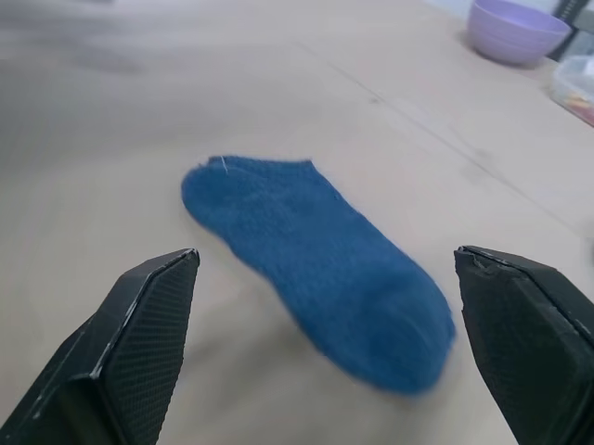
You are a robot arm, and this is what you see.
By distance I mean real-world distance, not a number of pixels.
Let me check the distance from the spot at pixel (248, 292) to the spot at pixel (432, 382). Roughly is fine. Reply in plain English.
That's roughly 9 cm.
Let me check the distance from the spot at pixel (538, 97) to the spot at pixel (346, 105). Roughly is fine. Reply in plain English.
That's roughly 26 cm.
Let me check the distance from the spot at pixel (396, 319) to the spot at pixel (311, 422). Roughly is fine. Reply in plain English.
That's roughly 6 cm.
